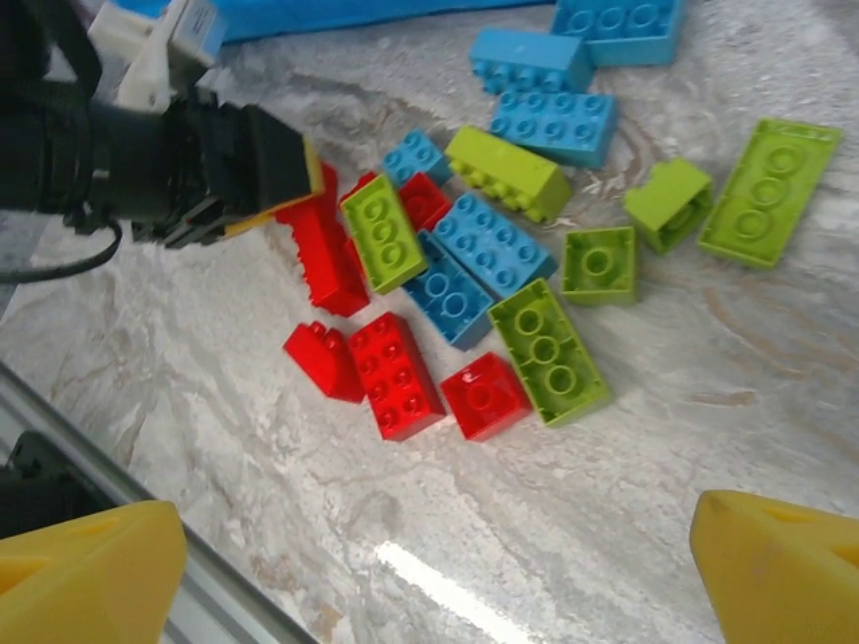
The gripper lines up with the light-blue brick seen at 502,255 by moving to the right.
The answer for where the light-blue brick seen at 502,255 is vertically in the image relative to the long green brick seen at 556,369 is up.
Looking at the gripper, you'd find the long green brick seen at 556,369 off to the right in this shot.
